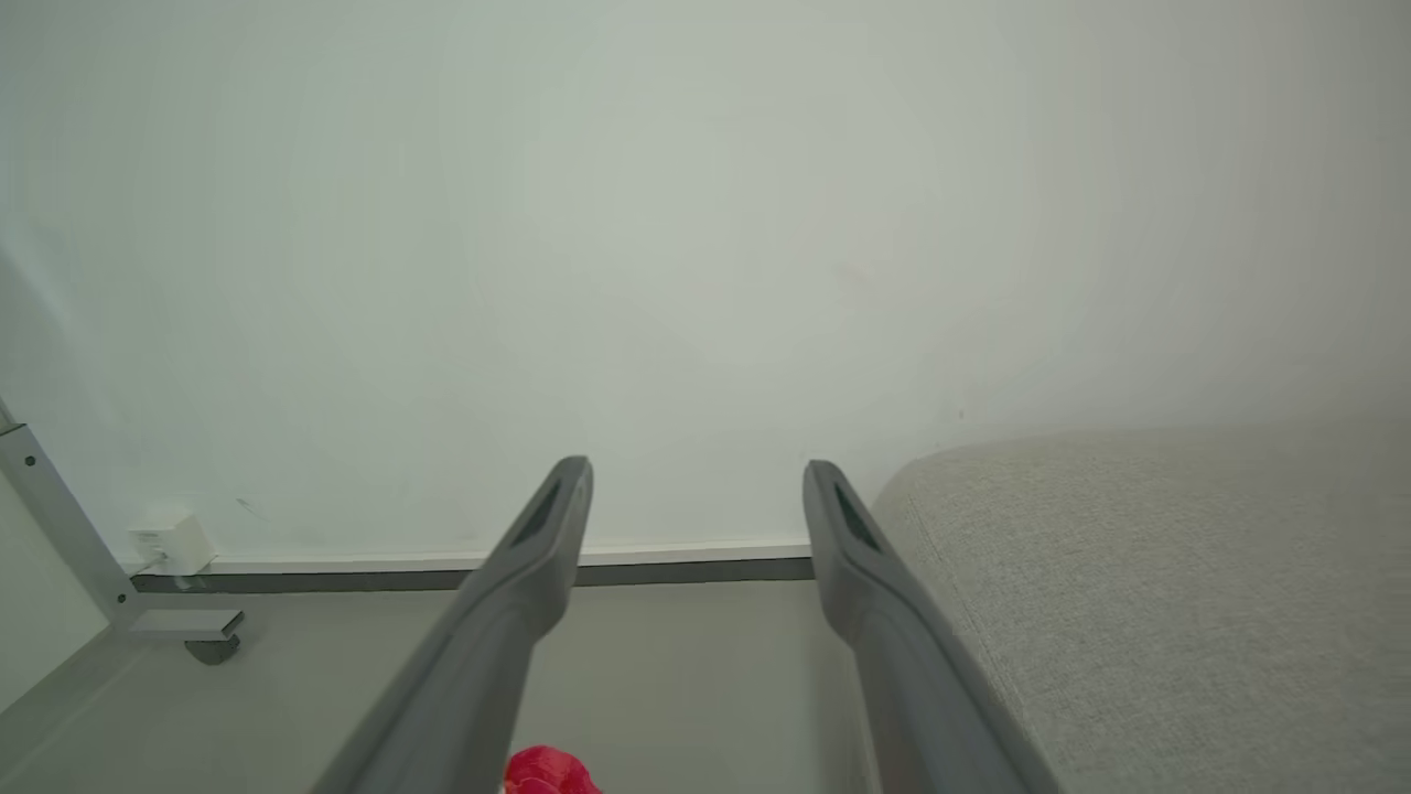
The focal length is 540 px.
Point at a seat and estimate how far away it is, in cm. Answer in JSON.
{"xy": [1159, 573], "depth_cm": 27.0}
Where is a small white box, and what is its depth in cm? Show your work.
Location: (170, 542)
Edges: (144, 558), (207, 539)
Apparent size = sqrt((207 - 144)^2 + (558 - 539)^2) = 66 px
Physical size: about 9.2 cm
Distance = focal length * physical size / apparent size = 540 * 9.2 / 66 = 75.3 cm
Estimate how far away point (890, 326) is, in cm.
61.3
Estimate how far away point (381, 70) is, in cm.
52.5
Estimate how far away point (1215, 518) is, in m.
0.292
